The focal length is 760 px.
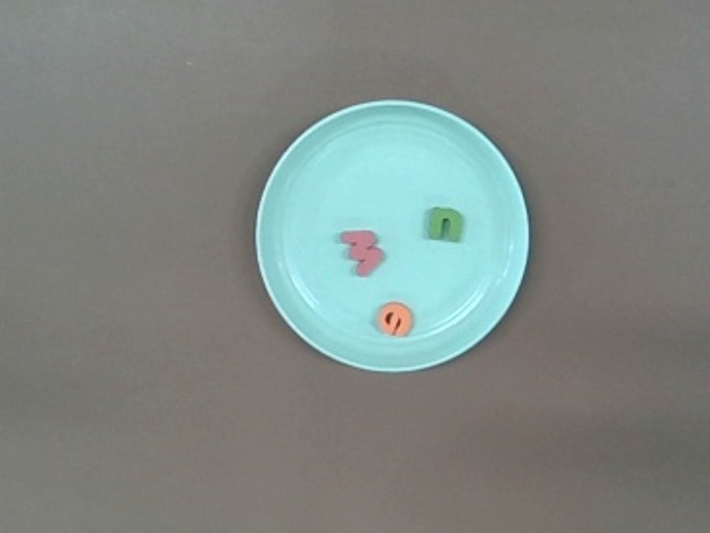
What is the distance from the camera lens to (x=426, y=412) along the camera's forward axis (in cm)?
60.1

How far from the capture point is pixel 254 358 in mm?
602

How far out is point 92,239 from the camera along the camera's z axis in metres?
0.593

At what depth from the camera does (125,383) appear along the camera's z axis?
61.4cm

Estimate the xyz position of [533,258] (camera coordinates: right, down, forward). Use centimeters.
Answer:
(13.6, -0.5, 57.1)

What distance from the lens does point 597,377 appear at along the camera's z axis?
0.585 meters

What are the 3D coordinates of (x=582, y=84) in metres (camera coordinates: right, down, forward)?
(0.164, -0.130, 0.545)

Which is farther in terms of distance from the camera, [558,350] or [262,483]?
[262,483]

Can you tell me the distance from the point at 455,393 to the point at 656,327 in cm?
16.5

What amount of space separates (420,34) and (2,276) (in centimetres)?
37.1

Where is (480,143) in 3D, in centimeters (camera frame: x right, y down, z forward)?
(8.9, -8.6, 53.5)

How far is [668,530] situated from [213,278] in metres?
0.427

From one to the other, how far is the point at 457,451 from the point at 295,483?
0.137 metres

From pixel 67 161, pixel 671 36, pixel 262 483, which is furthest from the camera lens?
pixel 262 483

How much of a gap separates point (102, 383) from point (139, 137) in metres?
0.200

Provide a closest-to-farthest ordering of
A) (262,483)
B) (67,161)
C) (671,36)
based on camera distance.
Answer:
(671,36)
(67,161)
(262,483)

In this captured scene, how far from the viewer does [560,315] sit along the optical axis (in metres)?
0.578

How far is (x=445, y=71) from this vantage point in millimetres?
550

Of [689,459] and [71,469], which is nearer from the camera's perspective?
[689,459]

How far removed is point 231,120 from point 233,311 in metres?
0.145

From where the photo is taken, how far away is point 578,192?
0.559 m

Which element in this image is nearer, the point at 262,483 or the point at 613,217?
the point at 613,217

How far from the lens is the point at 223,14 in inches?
21.80
